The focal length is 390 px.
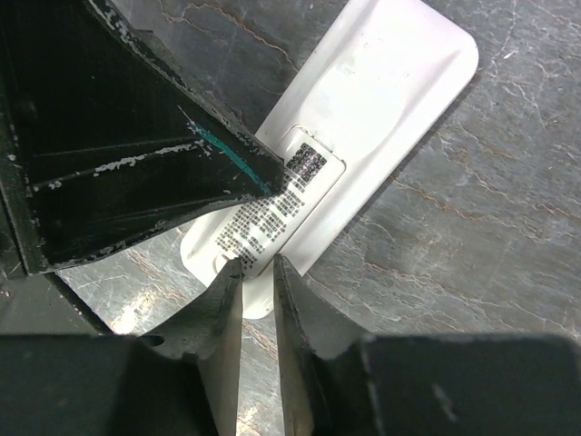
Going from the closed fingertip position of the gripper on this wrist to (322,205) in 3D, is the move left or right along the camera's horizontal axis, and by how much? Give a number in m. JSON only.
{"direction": "right", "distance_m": 0.024}

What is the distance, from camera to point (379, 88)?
5.21 inches

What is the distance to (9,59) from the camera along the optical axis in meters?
0.07

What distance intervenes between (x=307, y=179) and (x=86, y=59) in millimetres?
79

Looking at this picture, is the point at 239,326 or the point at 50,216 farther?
the point at 239,326

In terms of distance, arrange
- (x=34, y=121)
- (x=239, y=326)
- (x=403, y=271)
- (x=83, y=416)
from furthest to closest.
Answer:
(x=403, y=271) > (x=239, y=326) > (x=34, y=121) > (x=83, y=416)

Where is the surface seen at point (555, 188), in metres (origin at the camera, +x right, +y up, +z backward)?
(0.093, 0.010, -0.144)

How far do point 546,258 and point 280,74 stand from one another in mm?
121

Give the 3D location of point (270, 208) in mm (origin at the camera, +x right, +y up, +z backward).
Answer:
(-7, 4, -145)

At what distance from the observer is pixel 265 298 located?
0.16 m

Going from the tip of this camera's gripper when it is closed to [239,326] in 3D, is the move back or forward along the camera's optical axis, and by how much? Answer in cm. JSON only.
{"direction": "back", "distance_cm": 3.2}

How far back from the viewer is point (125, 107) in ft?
0.31

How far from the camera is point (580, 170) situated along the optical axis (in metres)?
0.14

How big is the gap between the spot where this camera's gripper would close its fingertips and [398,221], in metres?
0.06

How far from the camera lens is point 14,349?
0.105 feet

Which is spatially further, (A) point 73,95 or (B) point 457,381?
(A) point 73,95

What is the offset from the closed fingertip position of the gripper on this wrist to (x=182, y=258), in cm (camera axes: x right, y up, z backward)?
(-3.5, 0.0, -1.9)

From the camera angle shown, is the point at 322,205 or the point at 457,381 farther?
the point at 322,205

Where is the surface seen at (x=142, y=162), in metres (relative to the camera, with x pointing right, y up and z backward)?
(-0.040, 0.015, -0.103)

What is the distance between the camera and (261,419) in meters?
0.19

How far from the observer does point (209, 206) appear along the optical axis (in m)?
0.12

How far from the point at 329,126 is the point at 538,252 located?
0.294 feet

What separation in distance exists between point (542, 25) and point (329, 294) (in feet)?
0.40

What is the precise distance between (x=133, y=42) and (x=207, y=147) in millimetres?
36

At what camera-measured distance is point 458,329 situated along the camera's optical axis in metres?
0.16

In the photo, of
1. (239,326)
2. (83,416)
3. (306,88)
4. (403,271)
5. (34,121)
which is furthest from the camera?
(403,271)

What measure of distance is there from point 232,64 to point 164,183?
7.6cm
